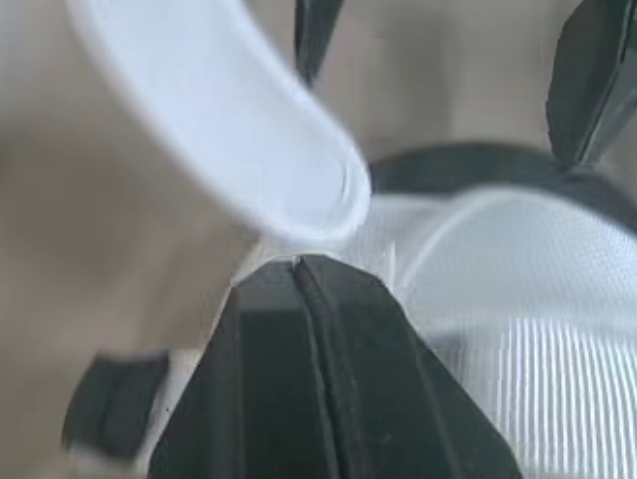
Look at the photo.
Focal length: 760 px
The surface at (175, 272) is at a depth of 7 inches.
Along the camera's viewing axis, the surface at (599, 127) is 7 inches out.
The distance of the surface at (175, 272) from the surface at (599, 127) is about 4 inches.
The camera is separated from the surface at (72, 255) by 7 inches.
The z-distance from the camera to the surface at (508, 412) is 3 inches.
The estimated distance from the surface at (45, 313) to the surface at (601, 101) is 5 inches.
Relative to the camera, the surface at (45, 313) sits at a depth of 7 inches.
Taking depth into account, the surface at (72, 255) and the surface at (508, 412) are 5 inches apart.
